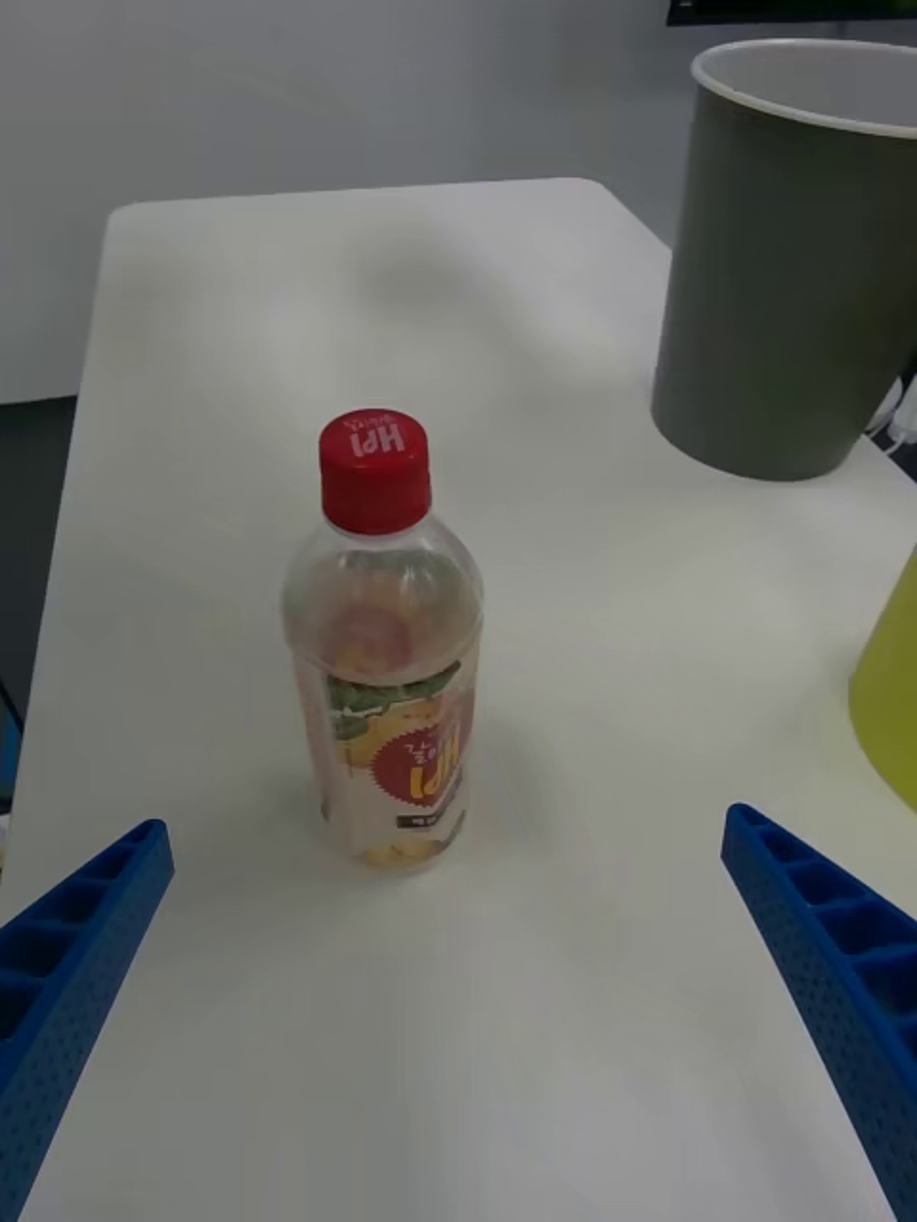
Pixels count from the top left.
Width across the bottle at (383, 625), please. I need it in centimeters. Approx. 6.1 centimeters.
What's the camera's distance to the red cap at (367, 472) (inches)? Approx. 7.7 inches.
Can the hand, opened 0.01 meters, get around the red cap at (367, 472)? No.
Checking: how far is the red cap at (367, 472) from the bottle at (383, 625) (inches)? Approx. 1.9 inches.
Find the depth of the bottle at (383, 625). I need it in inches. Approx. 8.8 inches.
